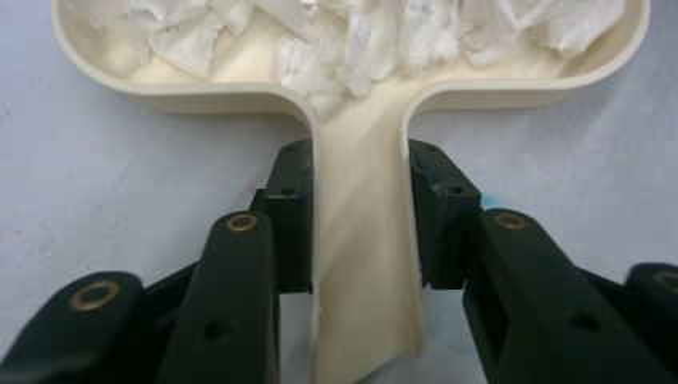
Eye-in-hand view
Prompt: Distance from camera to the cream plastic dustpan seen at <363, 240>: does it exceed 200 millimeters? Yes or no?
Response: no

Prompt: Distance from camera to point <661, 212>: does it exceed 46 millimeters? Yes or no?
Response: yes

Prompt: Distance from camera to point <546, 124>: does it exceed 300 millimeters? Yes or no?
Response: no

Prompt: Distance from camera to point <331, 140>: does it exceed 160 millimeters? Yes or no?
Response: no

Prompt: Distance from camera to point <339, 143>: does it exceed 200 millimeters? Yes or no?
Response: no

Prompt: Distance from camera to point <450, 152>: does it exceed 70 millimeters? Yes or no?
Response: yes

